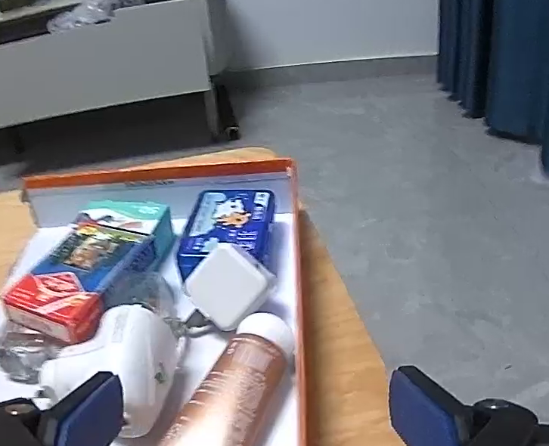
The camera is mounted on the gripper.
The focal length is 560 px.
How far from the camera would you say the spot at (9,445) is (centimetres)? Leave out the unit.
7.6

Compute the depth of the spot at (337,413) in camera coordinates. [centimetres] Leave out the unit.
29.3

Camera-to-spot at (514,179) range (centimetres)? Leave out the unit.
127.7

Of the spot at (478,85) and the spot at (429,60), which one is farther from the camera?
spot at (429,60)

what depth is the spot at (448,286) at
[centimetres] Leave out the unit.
97.7

